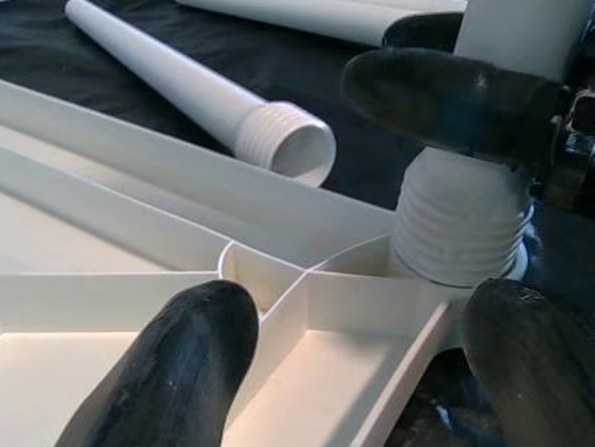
Input: Looking from the camera, how much further away is the point at (19, 194) than the point at (233, 272), in m?
Output: 0.077 m
Input: Compute the depth of the point at (60, 118) in camera coordinates. (Unit: m)
Output: 0.342 m
Input: Please determine how far apart the point at (19, 194) and the point at (170, 209) are. (Unit: m)
Output: 0.088 m
Input: I'm wondering how far the point at (60, 118) is from the point at (233, 272). (Unit: m)
Output: 0.185 m
Input: The point at (141, 222) — depth, in m?
Output: 0.261 m
Input: Which sits closer to the camera, the point at (528, 363) or the point at (170, 209), in this frame?
Output: the point at (528, 363)
Input: Range to the point at (308, 165), in m?
Output: 0.313 m
